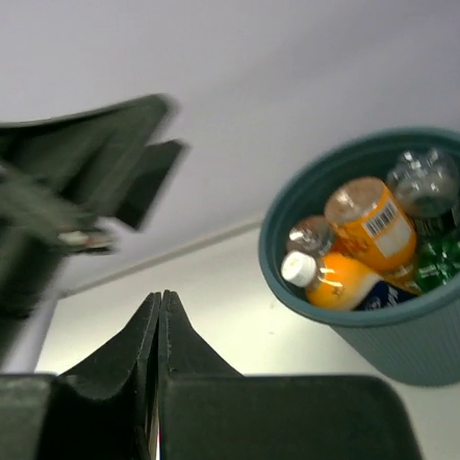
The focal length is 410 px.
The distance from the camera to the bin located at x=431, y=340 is fifteen inches.
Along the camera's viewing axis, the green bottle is fifteen inches out.
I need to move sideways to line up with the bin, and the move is nine inches to the right.
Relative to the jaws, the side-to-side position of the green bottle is ten inches to the right.
